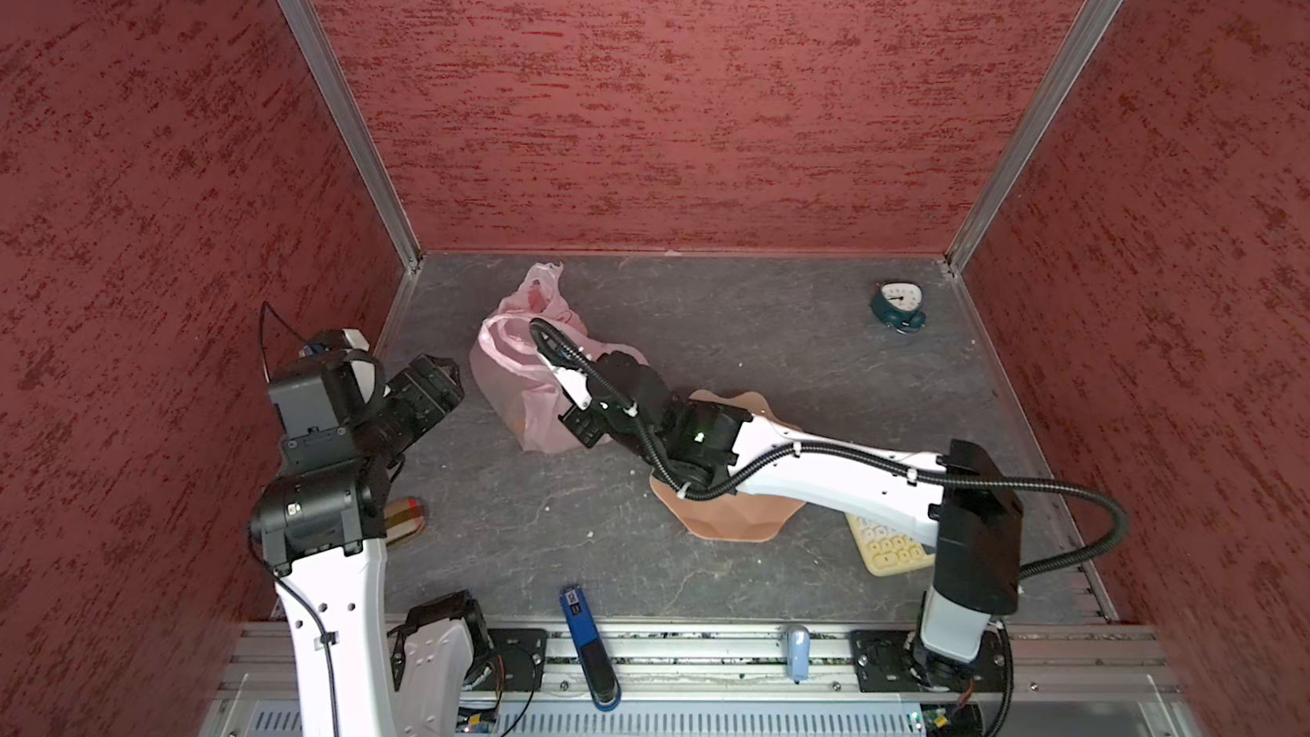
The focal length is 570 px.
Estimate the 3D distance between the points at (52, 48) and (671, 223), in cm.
89.5
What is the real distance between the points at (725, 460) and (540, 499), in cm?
47.0
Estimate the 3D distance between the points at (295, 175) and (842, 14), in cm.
87.6
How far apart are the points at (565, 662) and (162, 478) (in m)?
0.531
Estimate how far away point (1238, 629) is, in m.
0.668
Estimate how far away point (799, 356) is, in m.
1.084
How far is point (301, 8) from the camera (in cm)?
85.1
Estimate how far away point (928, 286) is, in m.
1.190
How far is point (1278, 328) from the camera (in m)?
0.627
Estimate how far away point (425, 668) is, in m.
0.572
